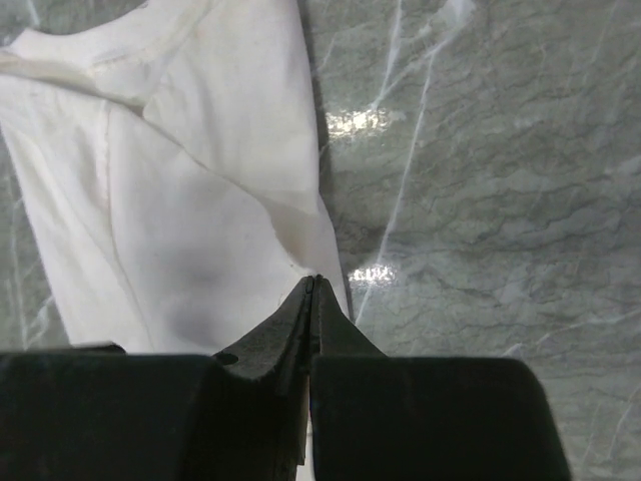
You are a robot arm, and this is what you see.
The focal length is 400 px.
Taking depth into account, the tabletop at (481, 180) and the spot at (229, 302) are 16 cm apart.
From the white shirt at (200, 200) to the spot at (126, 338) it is 13 cm.
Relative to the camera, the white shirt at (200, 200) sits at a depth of 24 cm.
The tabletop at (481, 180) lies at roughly 19 cm from the camera.
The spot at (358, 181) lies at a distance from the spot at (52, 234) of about 24 cm.
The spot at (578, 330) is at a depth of 19 cm.
